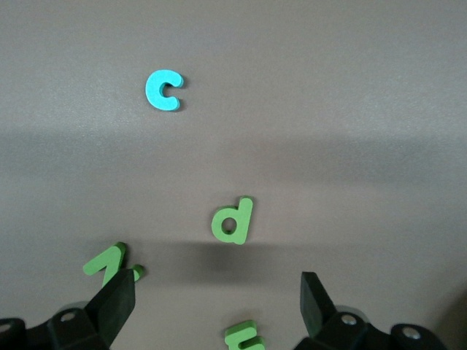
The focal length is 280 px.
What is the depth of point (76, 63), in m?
0.182
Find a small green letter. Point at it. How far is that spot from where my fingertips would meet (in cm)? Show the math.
Where the fingertips would meet: pixel (218, 285), depth ~ 16.4 cm
Small green letter: pixel (241, 214), depth ~ 18.9 cm
Forward = object depth - fingertip depth = 18.9 - 16.4 = 2.5 cm
Right of the fingertips ~ 1.4 cm
Down from the fingertips ~ -3.8 cm
Straight-line distance = sqrt(forward**2 + right**2 + down**2) = sqrt(2.5**2 + 1.4**2 + (-3.8)**2) = 4.8 cm
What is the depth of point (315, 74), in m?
0.180
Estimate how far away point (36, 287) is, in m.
0.208
